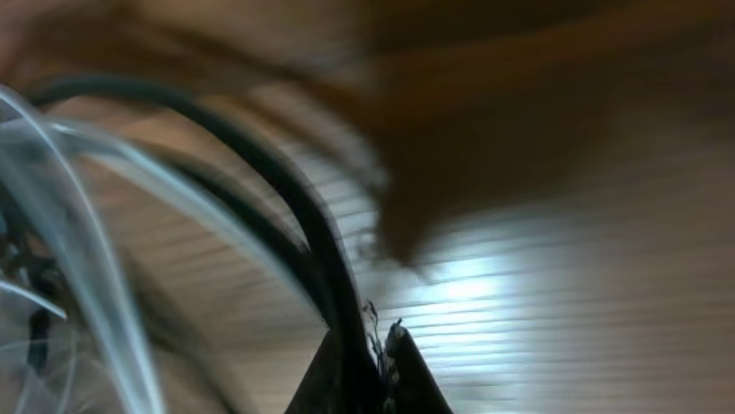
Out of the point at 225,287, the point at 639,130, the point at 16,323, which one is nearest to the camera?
the point at 639,130

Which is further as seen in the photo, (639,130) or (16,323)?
(16,323)

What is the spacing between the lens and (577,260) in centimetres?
9.8

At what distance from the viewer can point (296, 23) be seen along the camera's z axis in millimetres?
89

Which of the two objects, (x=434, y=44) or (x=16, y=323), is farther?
(x=16, y=323)

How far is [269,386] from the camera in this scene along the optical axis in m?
0.141

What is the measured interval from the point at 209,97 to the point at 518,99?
0.224 feet

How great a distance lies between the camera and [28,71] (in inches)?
4.30

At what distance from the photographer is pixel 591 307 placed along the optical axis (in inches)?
4.05

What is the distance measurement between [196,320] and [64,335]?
0.057 meters

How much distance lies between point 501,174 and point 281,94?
51mm

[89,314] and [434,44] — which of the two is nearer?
[434,44]

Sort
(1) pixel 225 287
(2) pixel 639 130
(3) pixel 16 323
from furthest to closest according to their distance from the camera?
1. (3) pixel 16 323
2. (1) pixel 225 287
3. (2) pixel 639 130

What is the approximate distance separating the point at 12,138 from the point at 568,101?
0.463 feet

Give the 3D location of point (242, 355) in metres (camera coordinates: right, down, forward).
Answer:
(-0.040, 0.047, 0.137)

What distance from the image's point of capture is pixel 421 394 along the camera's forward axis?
6.5 cm

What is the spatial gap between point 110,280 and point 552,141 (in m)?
0.133

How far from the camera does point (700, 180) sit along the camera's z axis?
85mm

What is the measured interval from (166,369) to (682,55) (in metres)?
0.166

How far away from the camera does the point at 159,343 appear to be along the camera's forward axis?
143mm

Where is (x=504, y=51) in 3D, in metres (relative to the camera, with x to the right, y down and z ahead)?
(0.026, -0.029, 0.082)

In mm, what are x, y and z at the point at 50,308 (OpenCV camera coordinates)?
(-109, 35, 146)

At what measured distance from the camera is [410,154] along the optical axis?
0.096 meters
